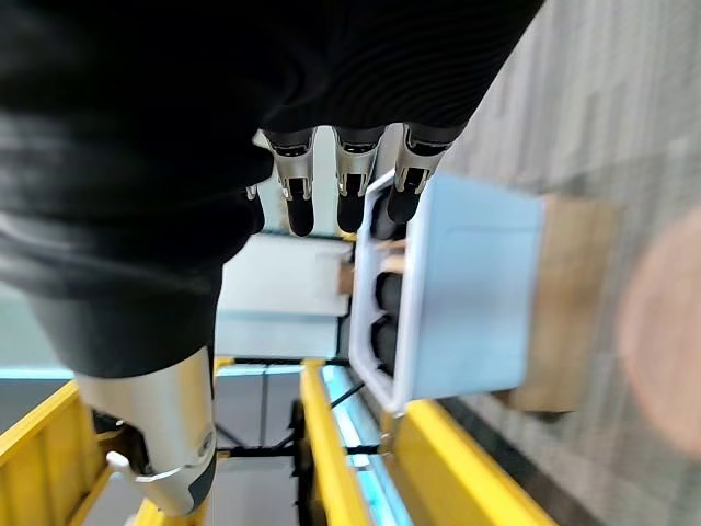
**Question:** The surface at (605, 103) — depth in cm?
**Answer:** 66.0 cm or so.

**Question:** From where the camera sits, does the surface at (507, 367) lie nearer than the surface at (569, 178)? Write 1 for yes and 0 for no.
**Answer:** 1

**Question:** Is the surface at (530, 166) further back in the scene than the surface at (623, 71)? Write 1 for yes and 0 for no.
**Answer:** 1

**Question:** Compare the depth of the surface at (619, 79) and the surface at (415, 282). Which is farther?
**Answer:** The surface at (619, 79) is further.

